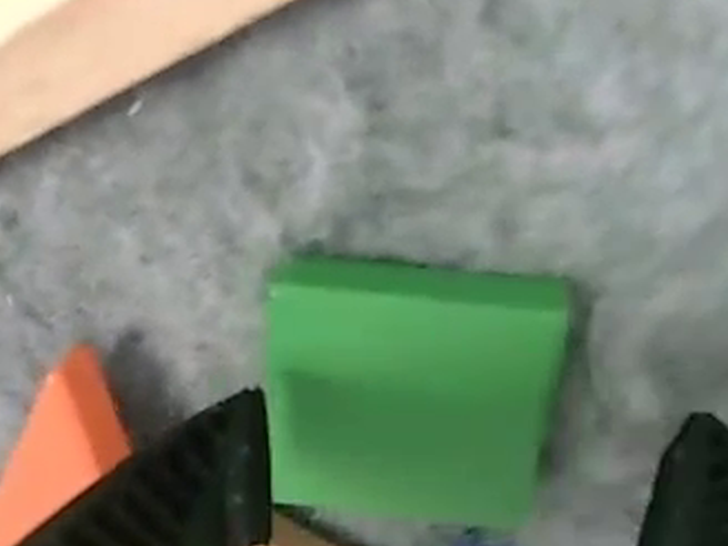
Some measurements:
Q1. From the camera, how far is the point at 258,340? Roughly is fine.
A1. 5 inches

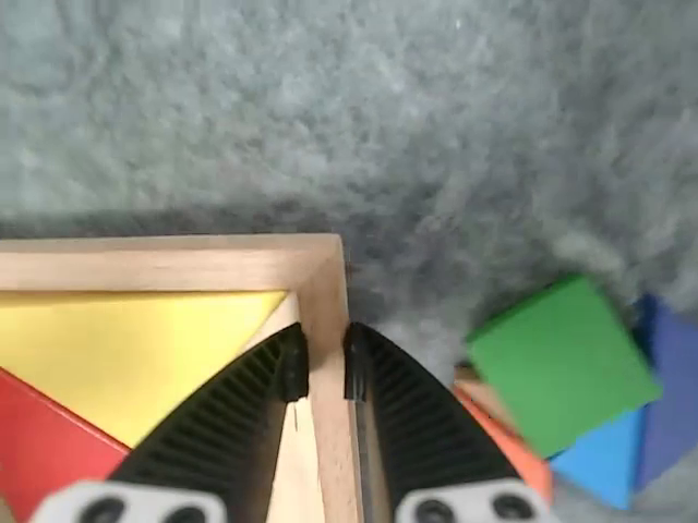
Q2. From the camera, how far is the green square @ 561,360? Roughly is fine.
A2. 5 inches

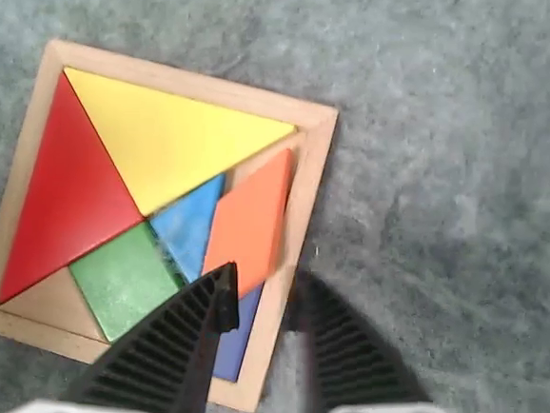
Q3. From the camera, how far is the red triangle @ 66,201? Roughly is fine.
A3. 7 inches

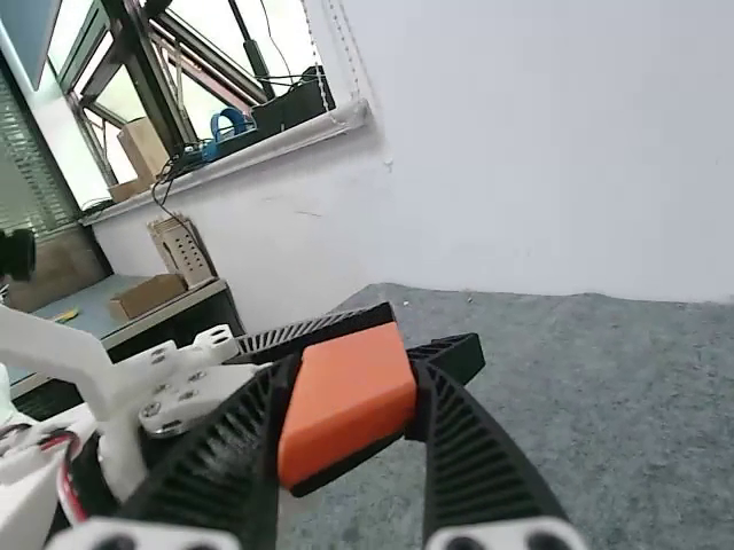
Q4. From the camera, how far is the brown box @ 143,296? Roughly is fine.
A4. 52 inches

